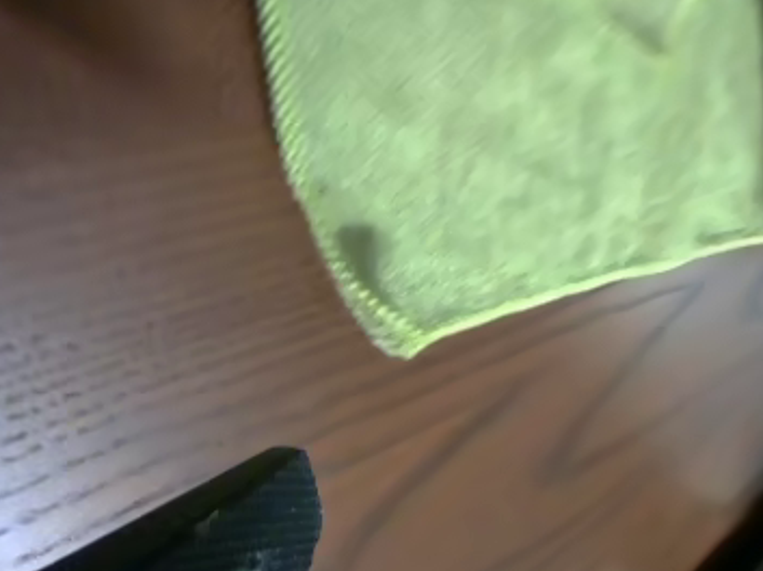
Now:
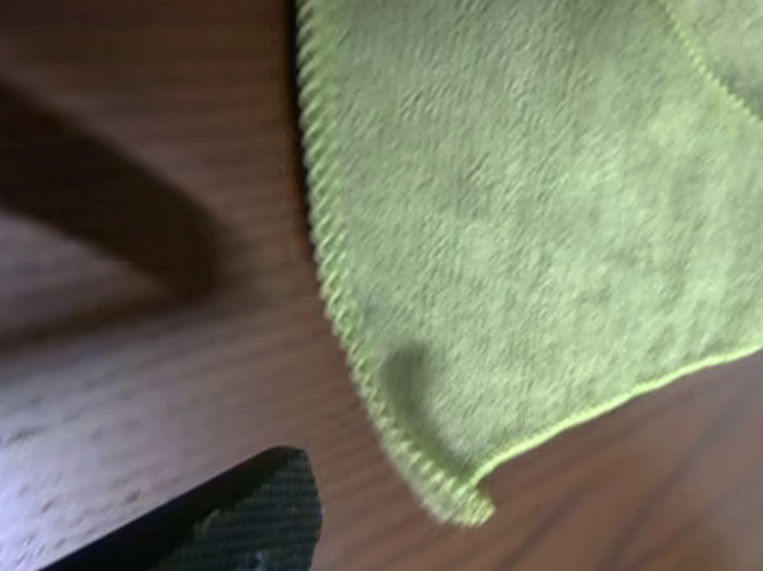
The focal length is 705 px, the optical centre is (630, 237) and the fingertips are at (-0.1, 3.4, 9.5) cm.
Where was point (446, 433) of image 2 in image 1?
[396, 301]
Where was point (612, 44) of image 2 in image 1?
out of view
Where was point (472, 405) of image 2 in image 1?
[416, 283]
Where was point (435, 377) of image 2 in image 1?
[384, 253]
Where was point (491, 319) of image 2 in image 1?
[427, 209]
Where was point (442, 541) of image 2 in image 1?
[402, 406]
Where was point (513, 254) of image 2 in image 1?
[441, 156]
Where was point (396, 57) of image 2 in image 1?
out of view
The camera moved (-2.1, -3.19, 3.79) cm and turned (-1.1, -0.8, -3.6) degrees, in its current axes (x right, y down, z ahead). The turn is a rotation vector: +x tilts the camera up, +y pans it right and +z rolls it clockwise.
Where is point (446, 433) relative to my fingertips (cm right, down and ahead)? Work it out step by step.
Match in image 1: (396, 301)
Lens distortion: small
With the camera's turn undone = (396, 301) rotated by (1.1, 0.8, 3.6) degrees = (404, 273)
Disparity in y = 273 - 433 = -160 px
Pixels from centre = 273 - 237 = 36 px
Depth = (focal length * move down - pixels from centre * move ahead) / disparity = (705 * (-3.19) - 36 * 3.79) / (-160) = (-2248.95 - 136.44) / (-160) = -2385.39 / (-160) = 14.9 cm
Right of the camera = (x - centre x) * depth / focal length = (446 - 630) * 14.9 / 705 = -3.9 cm
Down from the camera = (y - centre y) * depth / focal length = (433 - 237) * 14.9 / 705 = 4.1 cm
Offset = (right, down, depth) - fingertips = (-3.9, 4.1, 14.9) - (-0.1, 3.4, 9.5) = (-3.8, 0.7, 5.4) cm
Between the fingers? no
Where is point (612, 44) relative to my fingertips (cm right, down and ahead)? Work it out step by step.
Match in image 1: out of view, so can't triangulate
Depth by eye: about 15.3 cm
Right of the camera = (x - centre x) * depth / focal length = (612 - 630) * 15.3 / 705 = -0.4 cm
Down from the camera = (y - centre y) * depth / focal length = (44 - 237) * 15.3 / 705 = -4.2 cm
Offset = (right, down, depth) - fingertips = (-0.4, -4.2, 15.3) - (-0.1, 3.4, 9.5) = (-0.3, -7.6, 5.8) cm
Between the fingers? no
